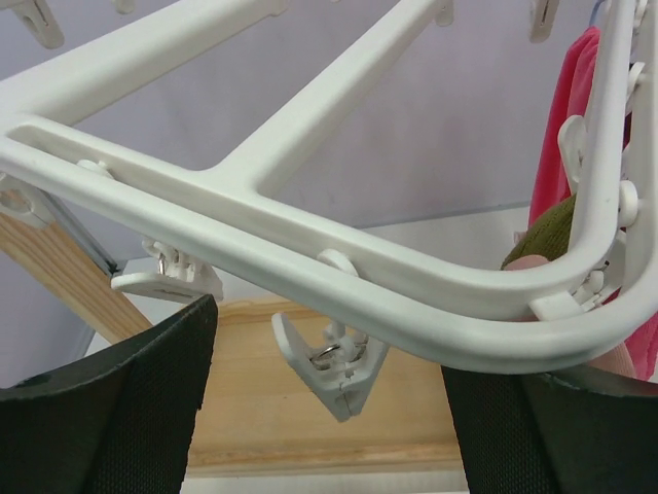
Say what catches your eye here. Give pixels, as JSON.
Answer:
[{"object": "pink-red cloth", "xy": [556, 126]}, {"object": "hanger", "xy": [309, 248]}, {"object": "olive-toed sock", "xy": [540, 232]}]

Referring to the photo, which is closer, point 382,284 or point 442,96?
point 382,284

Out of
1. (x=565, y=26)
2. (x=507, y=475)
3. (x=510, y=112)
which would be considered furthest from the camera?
(x=510, y=112)

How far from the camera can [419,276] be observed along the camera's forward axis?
0.289 feet

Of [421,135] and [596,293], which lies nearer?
[596,293]

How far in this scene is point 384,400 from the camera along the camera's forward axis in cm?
51.6

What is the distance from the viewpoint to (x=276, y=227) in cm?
10.0

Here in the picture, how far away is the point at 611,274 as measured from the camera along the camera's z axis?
0.095 meters

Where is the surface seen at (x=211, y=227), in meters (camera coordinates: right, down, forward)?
(-0.029, -0.005, 0.099)

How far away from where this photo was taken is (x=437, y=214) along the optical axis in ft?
2.384

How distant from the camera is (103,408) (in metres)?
0.075

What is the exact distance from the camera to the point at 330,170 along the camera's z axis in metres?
0.678

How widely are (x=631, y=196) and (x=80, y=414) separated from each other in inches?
5.26

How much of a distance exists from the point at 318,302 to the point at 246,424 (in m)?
0.505

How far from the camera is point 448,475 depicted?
17.54 inches

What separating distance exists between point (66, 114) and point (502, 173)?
65.5cm

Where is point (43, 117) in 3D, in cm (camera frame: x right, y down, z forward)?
(-10.0, -4.6, 14.0)

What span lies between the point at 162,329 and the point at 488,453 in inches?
3.54
